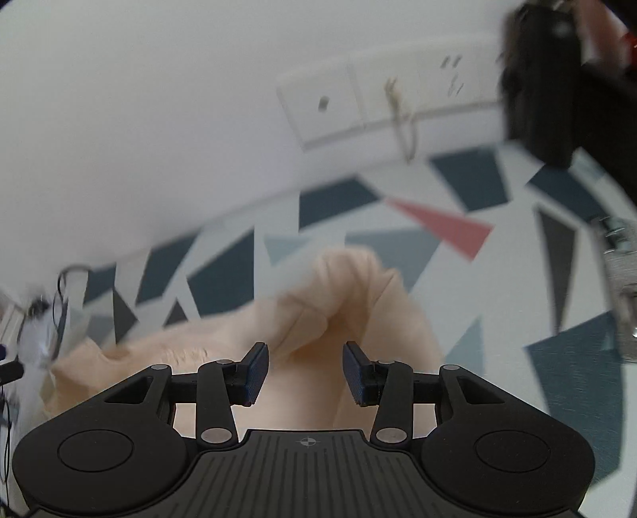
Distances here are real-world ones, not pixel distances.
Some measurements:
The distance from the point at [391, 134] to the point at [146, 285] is 0.42 metres.
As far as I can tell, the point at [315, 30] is 0.25 metres from the camera.
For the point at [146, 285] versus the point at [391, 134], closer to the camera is the point at [391, 134].
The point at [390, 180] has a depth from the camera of 0.37 metres.
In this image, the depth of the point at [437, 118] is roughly 0.33 metres.
